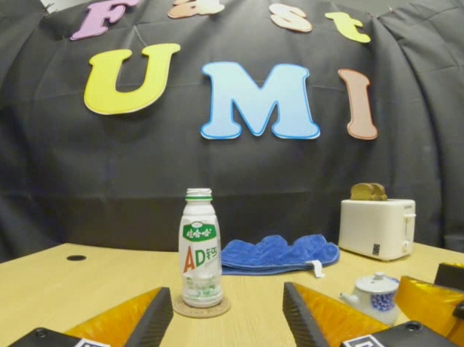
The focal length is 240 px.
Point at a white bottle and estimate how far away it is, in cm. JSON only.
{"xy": [199, 250], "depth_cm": 30.5}
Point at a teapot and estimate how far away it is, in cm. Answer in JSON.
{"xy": [374, 295], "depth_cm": 19.0}
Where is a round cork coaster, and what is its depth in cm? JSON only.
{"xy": [201, 312], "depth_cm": 28.9}
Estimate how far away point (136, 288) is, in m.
0.382
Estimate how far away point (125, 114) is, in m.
0.648
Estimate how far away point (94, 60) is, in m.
0.654
